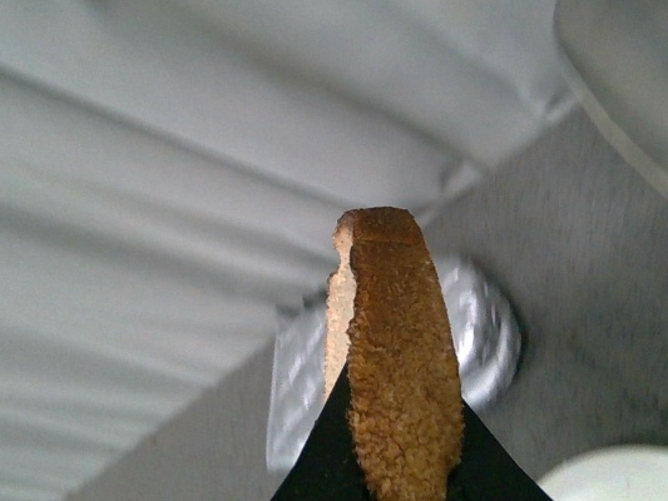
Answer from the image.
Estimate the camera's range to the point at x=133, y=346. ~550 millimetres
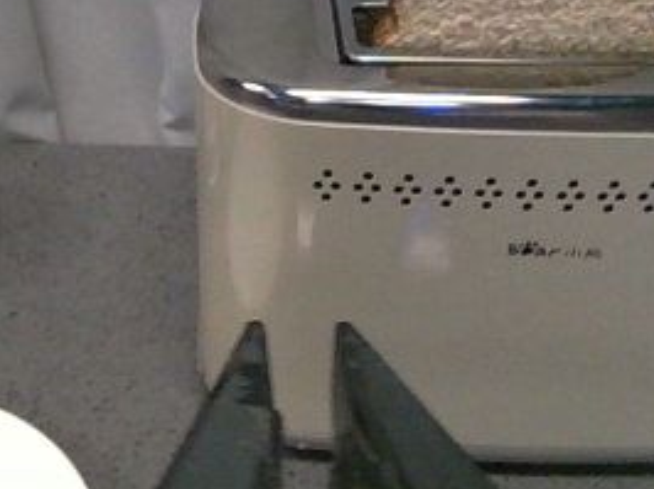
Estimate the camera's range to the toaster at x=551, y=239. ~355 millimetres
